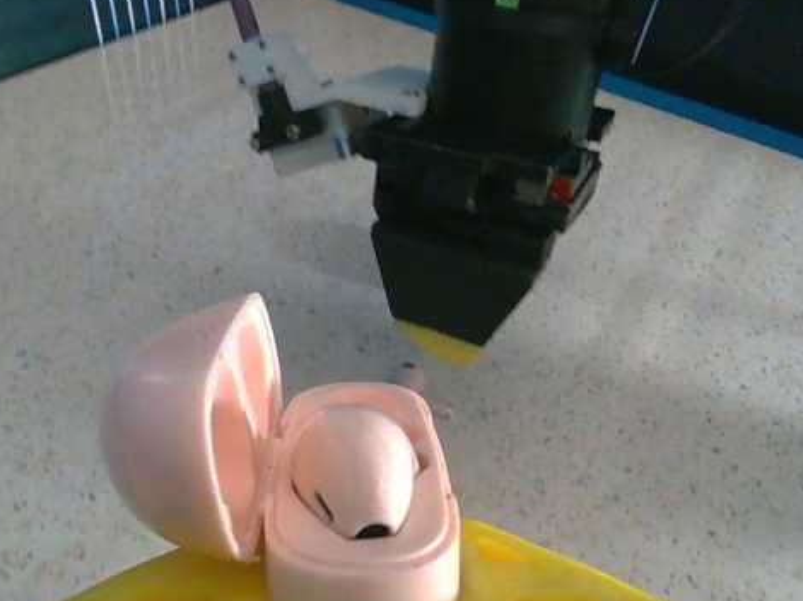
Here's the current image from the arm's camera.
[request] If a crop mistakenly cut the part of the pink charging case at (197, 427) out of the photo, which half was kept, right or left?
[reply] Right.
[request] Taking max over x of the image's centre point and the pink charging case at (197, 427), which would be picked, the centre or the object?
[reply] The centre.
